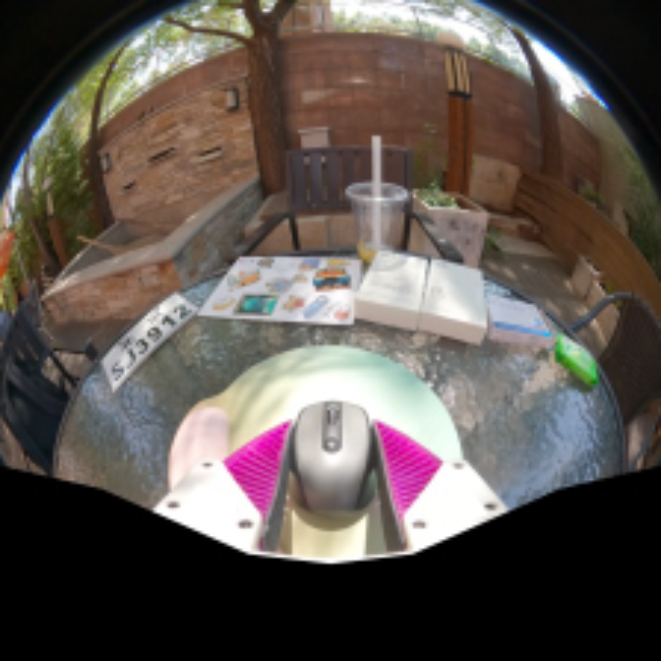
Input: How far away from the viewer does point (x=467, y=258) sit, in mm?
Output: 1441 millimeters
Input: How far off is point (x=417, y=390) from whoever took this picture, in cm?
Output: 22 centimeters
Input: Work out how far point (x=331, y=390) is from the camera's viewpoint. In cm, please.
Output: 23 centimeters
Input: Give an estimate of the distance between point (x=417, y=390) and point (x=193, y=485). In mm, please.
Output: 197 millimeters
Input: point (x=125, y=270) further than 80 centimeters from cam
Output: yes
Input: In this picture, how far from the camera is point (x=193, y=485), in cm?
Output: 7 centimeters
